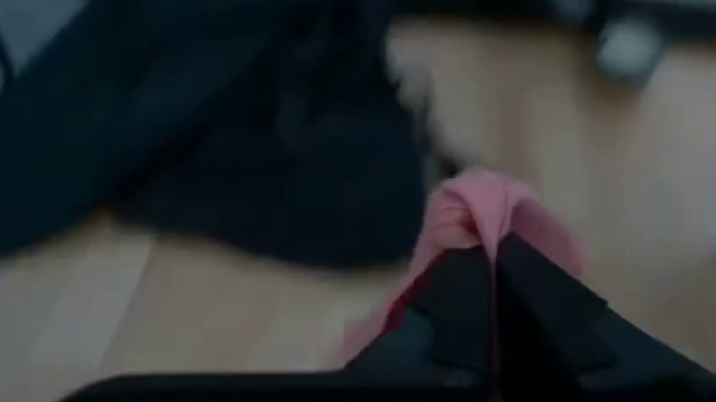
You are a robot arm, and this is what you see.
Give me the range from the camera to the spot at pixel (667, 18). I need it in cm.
52.8 cm
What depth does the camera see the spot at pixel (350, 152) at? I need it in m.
0.374 m
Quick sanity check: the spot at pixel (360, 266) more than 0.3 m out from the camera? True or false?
true
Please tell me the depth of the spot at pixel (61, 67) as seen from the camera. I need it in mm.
423 mm
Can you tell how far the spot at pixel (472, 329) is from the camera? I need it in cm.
6.8 cm
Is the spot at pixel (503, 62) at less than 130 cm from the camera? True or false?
true
